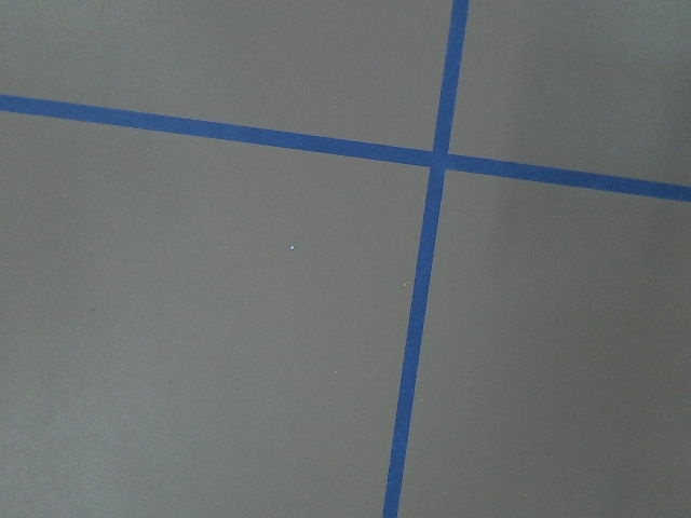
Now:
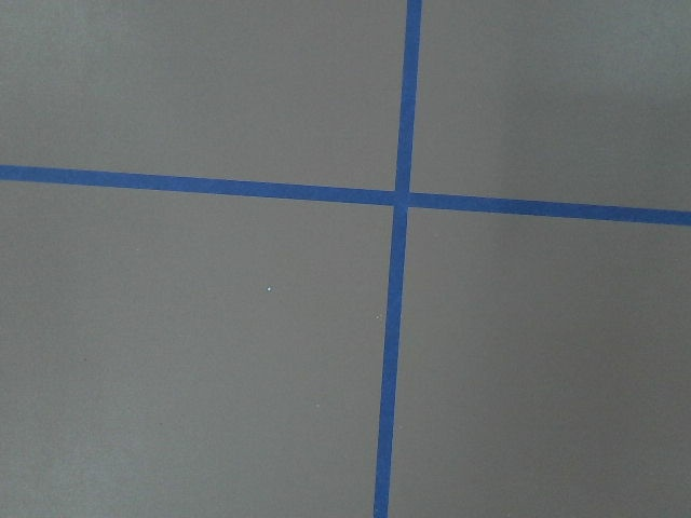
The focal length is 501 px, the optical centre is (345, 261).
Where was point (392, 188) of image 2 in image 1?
[430, 148]
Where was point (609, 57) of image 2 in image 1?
[674, 20]
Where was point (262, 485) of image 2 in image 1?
[273, 450]
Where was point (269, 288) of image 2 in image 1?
[291, 247]
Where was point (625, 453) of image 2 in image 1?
[649, 441]
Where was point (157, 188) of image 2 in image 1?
[177, 131]
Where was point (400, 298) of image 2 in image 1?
[429, 266]
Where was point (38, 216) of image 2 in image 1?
[47, 154]
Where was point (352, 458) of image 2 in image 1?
[367, 428]
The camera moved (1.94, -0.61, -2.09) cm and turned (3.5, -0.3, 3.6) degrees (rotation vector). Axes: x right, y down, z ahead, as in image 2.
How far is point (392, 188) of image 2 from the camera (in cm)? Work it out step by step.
Match in image 1: (430, 148)
Lens distortion: small
Without the rotation = (430, 148) rotated by (-3.5, 0.3, -3.6) degrees = (425, 175)
Shift in x = 425 − 392 = 33 px
Pixels from centre = 425 − 345 = 80 px
Depth = (focal length × move right − pixels from centre × move ahead) ÷ shift = (501 × 1.94 − 80 × (-2.09)) ÷ 33 = (971.94 − (-167.2)) ÷ 33 = 1139.14 ÷ 33 = 34.5 cm
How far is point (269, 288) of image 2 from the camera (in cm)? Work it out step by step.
Match in image 1: (291, 247)
Lens distortion: small
Without the rotation = (291, 247) rotated by (-3.5, 0.3, -3.6) degrees = (294, 281)
Shift in x = 294 − 269 = 25 px
Pixels from centre = 294 − 345 = -51 px
Depth = (focal length × move right − pixels from centre × move ahead) ÷ shift = (501 × 1.94 − (-51) × (-2.09)) ÷ 25 = (971.94 − 106.59) ÷ 25 = 865.35 ÷ 25 = 34.6 cm
